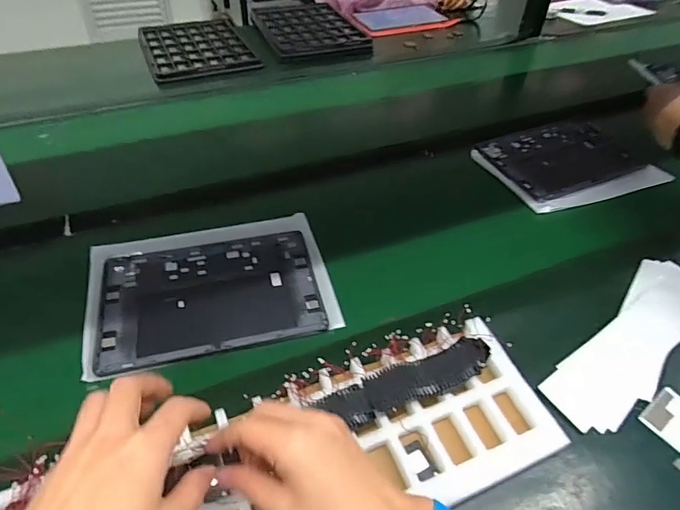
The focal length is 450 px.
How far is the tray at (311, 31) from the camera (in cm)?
114.1
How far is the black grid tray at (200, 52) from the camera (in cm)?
107.2
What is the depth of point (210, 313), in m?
0.552
